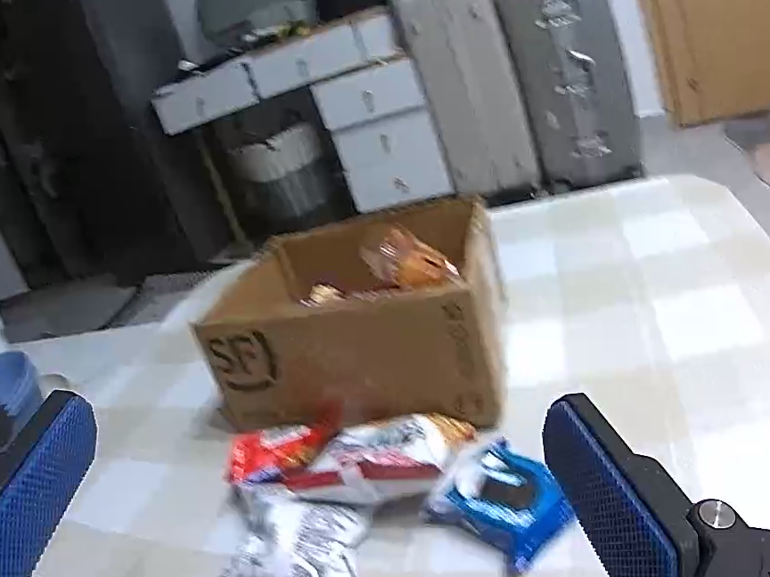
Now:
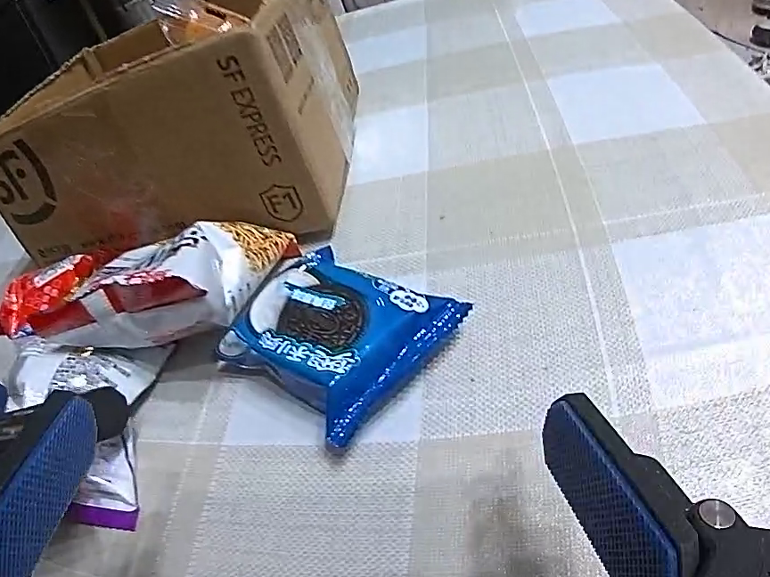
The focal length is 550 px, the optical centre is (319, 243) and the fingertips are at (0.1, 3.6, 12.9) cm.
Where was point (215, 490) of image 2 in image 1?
out of view
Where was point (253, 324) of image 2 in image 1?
[462, 493]
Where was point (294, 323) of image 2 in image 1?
[491, 493]
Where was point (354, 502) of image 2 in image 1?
out of view
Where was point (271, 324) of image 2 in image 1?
[475, 493]
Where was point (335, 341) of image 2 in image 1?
[519, 505]
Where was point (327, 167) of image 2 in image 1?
[499, 377]
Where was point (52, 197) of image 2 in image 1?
[273, 376]
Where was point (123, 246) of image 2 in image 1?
[337, 422]
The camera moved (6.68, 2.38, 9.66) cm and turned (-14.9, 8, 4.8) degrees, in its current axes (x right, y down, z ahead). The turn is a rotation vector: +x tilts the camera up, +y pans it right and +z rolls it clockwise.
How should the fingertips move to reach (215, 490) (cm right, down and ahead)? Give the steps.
Same point in image 1: out of view, so can't triangulate
Depth ≈ 17.7 cm
Right of the camera ≈ -3.7 cm
Down from the camera ≈ 8.7 cm
Offset = (right, down, depth) − fingertips = (-3.7, 8.7, 17.7) − (0.1, 3.6, 12.9) = (-3.8, 5.1, 4.8) cm
Would closing now pinch that exact spot? no
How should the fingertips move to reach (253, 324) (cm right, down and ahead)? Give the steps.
Same point in image 1: (462, 493)
Lens distortion: too large to triangulate
Depth ≈ 19.5 cm
Right of the camera = (x − centre x) × depth / focal length = (253 − 319) × 19.5 / 550 = -2.3 cm
Down from the camera = (y − centre y) × depth / focal length = (324 − 243) × 19.5 / 550 = 2.9 cm
Offset = (right, down, depth) − fingertips = (-2.3, 2.9, 19.5) − (0.1, 3.6, 12.9) = (-2.4, -0.7, 6.6) cm
Would closing now pinch that exact spot? no
